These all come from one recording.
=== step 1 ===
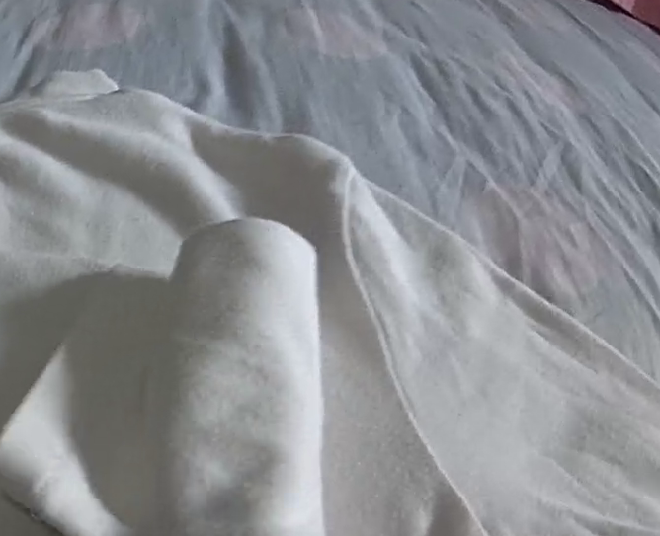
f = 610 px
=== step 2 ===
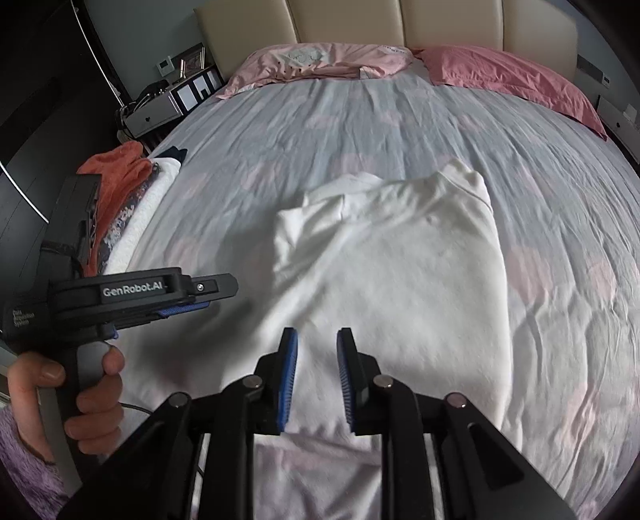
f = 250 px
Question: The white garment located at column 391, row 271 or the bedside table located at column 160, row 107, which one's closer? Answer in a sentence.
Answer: Of the bedside table located at column 160, row 107 and the white garment located at column 391, row 271, nearest the camera position is the white garment.

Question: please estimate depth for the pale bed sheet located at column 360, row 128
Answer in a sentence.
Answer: The image puts the pale bed sheet located at column 360, row 128 at a depth of 15.2 inches.

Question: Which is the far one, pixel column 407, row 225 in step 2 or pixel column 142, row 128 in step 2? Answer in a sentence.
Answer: Of pixel column 407, row 225 in step 2 and pixel column 142, row 128 in step 2, the one with the larger depth is pixel column 142, row 128 in step 2.

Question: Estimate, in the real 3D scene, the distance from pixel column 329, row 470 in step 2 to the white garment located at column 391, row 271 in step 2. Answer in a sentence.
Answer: Pixel column 329, row 470 in step 2 and the white garment located at column 391, row 271 in step 2 sit about 6.8 inches from each other.

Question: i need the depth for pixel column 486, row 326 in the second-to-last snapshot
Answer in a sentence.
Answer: The image puts pixel column 486, row 326 in the second-to-last snapshot at a depth of 9.1 inches.

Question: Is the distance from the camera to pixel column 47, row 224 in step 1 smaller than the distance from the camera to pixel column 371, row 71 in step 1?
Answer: yes

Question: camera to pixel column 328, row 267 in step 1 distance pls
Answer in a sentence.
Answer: Pixel column 328, row 267 in step 1 appears at a camera distance of 8.6 inches.

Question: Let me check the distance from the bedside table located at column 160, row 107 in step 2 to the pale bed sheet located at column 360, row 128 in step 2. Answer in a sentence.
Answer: From the bedside table located at column 160, row 107 in step 2 to the pale bed sheet located at column 360, row 128 in step 2 it is 41.6 inches.

